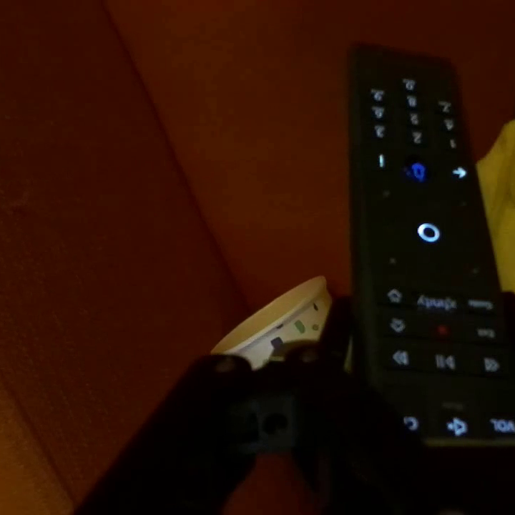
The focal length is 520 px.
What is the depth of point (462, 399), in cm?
12.9
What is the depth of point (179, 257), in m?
0.355
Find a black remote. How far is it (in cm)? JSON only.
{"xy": [435, 360], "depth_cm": 13.5}
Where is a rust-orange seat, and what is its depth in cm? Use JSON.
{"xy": [107, 147], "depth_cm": 33.3}
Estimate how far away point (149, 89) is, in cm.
40.0
